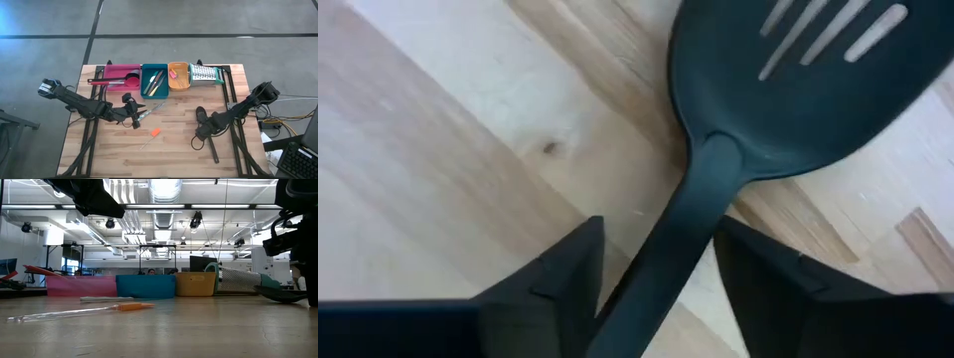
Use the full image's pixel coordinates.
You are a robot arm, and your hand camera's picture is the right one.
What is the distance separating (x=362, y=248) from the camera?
0.329ft

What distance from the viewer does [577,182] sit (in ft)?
0.335

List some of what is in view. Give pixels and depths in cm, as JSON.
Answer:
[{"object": "slotted spatula", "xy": [665, 248], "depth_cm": 9.7}]

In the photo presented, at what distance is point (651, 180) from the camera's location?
0.104 meters

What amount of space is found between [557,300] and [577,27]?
0.074 m

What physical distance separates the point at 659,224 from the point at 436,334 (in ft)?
0.226

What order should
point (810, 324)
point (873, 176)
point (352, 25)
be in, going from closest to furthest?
point (810, 324) → point (352, 25) → point (873, 176)

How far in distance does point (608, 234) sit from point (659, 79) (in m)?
0.051

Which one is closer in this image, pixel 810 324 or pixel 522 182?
pixel 810 324

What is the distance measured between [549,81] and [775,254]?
0.254 ft

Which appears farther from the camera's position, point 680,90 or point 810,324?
point 680,90

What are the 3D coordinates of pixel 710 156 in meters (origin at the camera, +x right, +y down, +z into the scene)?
(0.023, -0.006, 0.097)

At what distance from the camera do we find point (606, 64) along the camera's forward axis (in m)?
0.096

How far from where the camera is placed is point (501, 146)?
0.098 m

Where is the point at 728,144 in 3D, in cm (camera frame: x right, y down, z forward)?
(2.8, -1.0, 9.8)

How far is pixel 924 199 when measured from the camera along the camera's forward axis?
0.376ft

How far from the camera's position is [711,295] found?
11.5 centimetres

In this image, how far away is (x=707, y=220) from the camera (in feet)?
0.322
